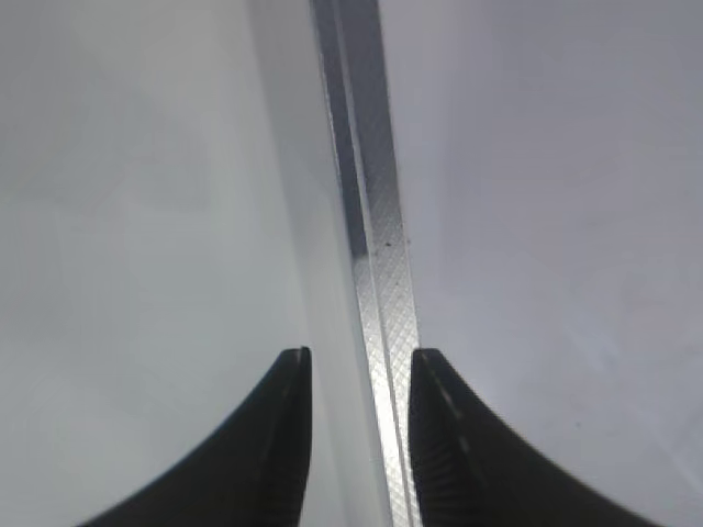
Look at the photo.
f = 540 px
Is the point at [143, 208] or the point at [141, 455] the nearer one?
=> The point at [143, 208]
Could you tell me how far apart the point at [551, 167] and the point at [236, 334] really are?
=> Approx. 4.4 inches
I'd like to know which is nearer the camera: the point at [551, 167] or the point at [259, 397].
=> The point at [259, 397]
